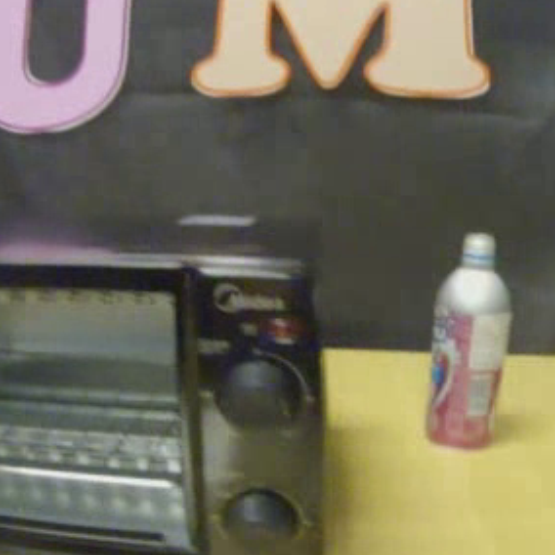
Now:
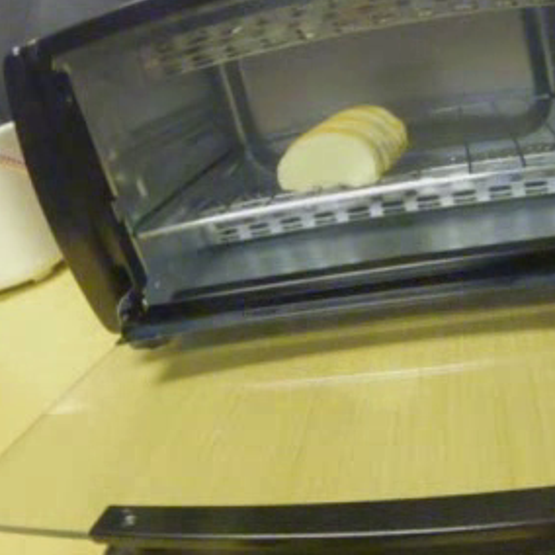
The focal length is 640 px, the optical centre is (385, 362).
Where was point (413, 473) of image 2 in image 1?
out of view
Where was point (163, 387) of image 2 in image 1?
out of view
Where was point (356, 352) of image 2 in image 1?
out of view
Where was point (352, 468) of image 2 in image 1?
out of view
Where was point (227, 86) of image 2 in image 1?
out of view
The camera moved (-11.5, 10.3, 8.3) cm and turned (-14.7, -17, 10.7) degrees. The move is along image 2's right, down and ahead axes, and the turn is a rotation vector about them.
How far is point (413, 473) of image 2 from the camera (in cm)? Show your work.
Match in image 1: out of view, so can't triangulate
Depth ≈ 22.5 cm
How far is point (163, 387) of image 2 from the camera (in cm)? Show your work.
Match in image 1: out of view, so can't triangulate
Depth ≈ 30.6 cm
